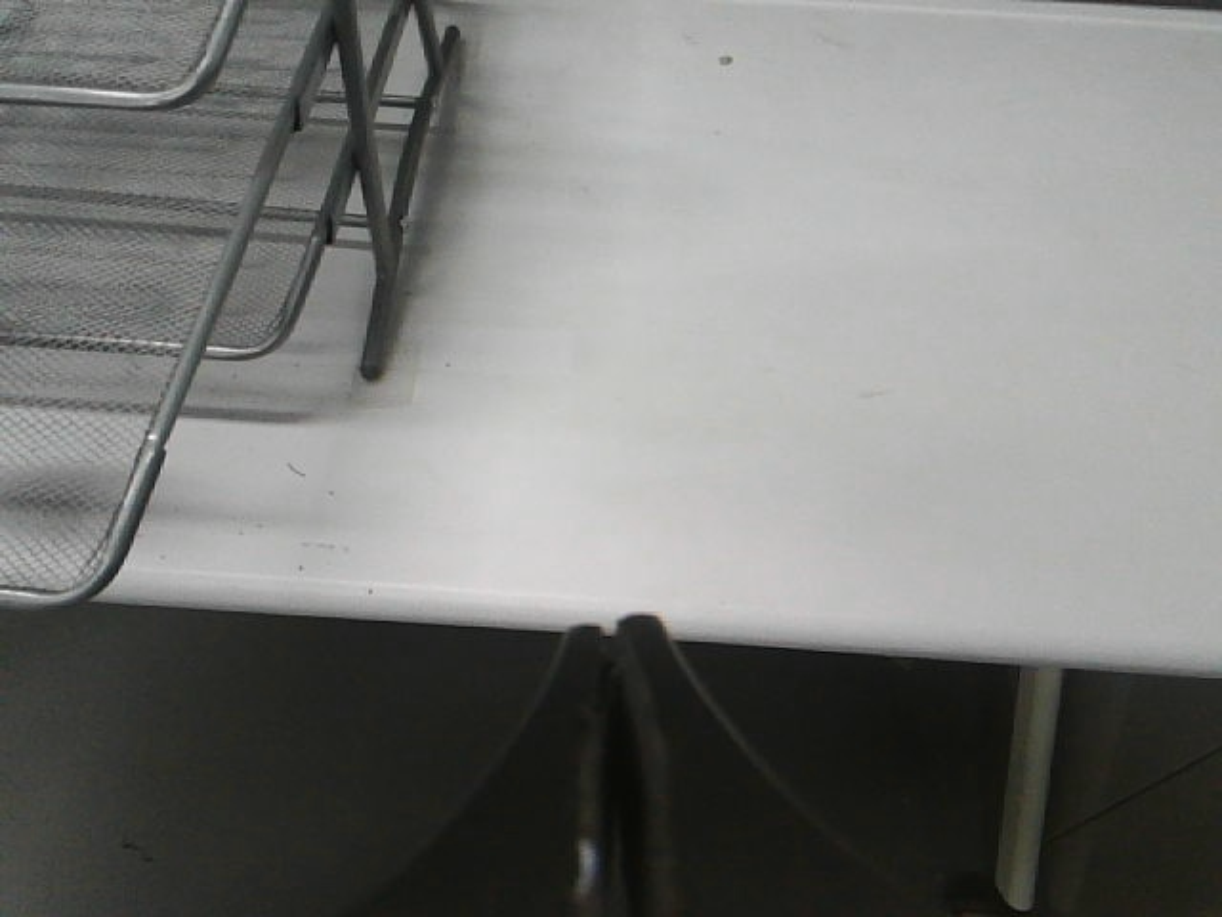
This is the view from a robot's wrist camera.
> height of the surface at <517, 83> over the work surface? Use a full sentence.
Measured up from the work surface, the surface at <517, 83> is at 0.0 cm.
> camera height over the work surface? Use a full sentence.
The camera is 36.5 cm above the work surface.
